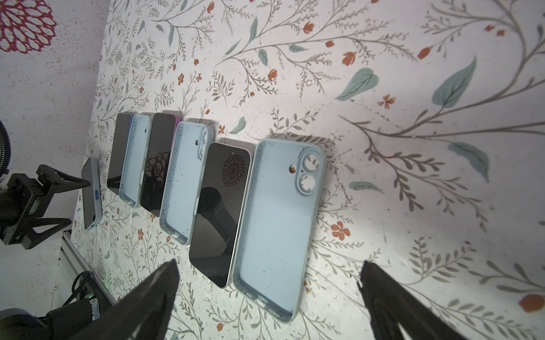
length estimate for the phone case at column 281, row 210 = 154 millimetres.
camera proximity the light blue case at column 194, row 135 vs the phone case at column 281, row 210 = The phone case.
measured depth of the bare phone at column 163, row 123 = 293 millimetres.
